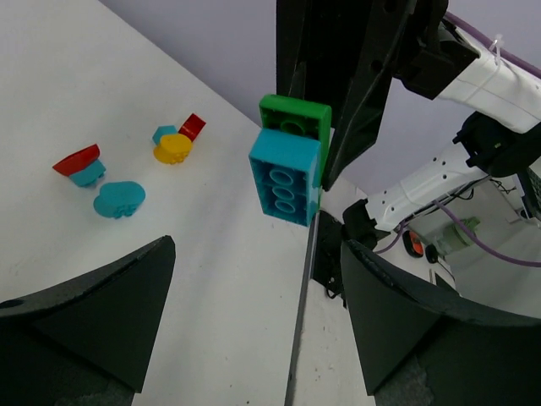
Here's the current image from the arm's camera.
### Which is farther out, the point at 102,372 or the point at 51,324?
the point at 102,372

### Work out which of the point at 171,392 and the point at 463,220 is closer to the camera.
the point at 171,392

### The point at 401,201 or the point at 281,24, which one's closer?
the point at 281,24

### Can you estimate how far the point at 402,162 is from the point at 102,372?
roughly 35.6 in

